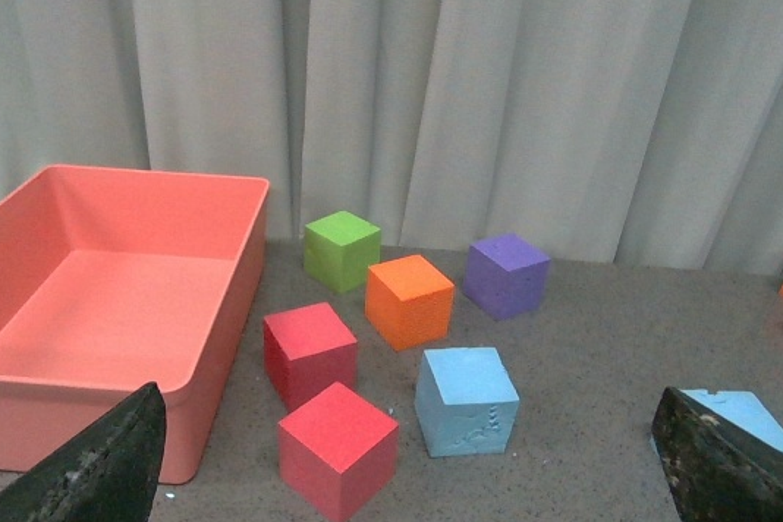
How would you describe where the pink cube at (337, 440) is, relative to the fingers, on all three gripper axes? Left 19 millimetres; down 206 millimetres; forward 207 millimetres
